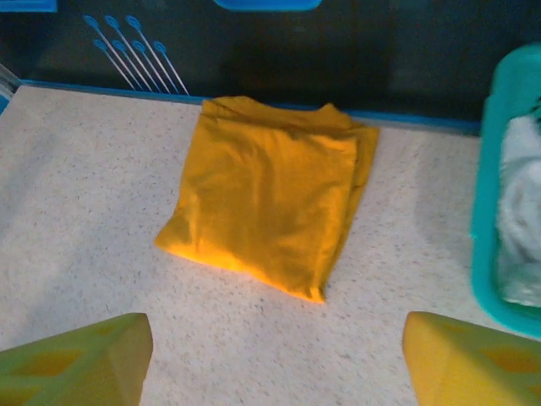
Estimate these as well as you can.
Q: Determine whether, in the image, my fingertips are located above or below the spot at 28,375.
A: above
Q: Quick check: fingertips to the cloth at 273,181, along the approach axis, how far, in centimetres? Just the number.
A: 31.1
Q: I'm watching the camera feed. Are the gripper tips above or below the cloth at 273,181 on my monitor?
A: below
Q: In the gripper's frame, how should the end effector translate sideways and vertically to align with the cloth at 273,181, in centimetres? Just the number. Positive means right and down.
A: -0.1, 8.1
